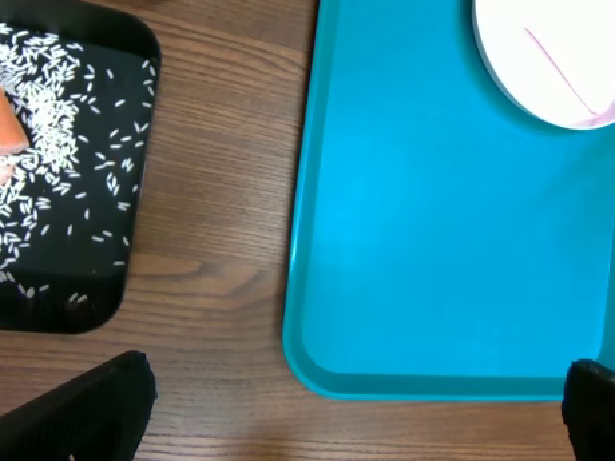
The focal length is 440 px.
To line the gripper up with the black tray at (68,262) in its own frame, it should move 18.4 centimetres to the left and 7.1 centimetres down.
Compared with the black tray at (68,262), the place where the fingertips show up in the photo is lower.
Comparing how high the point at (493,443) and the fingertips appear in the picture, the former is lower.
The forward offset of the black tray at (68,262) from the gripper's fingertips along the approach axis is 16.2 centimetres.
